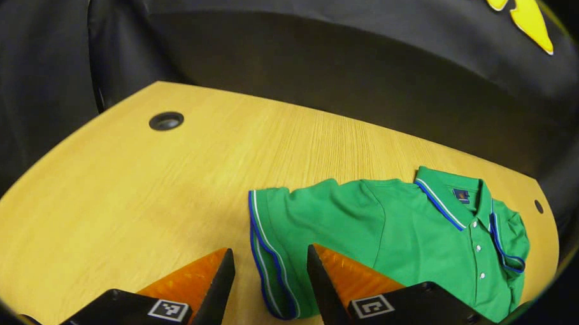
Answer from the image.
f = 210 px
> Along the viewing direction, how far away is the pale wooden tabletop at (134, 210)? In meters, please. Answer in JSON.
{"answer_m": 0.155}
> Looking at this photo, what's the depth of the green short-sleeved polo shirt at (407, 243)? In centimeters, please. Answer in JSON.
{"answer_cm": 16.9}
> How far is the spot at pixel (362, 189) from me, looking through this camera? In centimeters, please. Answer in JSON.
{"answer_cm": 21.9}
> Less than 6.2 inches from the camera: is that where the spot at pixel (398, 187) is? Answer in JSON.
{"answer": false}
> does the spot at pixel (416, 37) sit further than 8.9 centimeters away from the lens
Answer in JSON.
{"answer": true}
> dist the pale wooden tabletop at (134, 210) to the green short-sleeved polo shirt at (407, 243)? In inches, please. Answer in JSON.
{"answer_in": 10.9}
